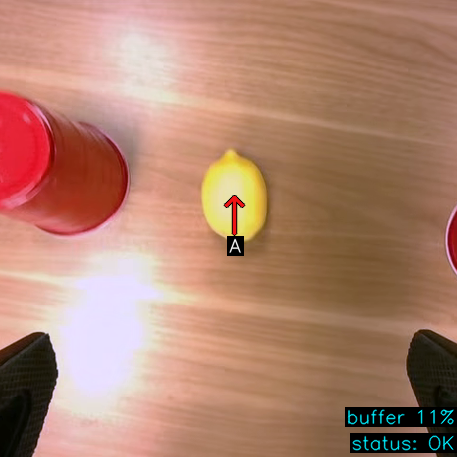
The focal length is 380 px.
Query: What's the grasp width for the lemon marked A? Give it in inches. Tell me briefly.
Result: 1.9 in wide.
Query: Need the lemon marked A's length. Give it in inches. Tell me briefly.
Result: Roughly 2.7 in.
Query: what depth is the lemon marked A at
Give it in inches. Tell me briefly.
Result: Roughly 10.5 in.
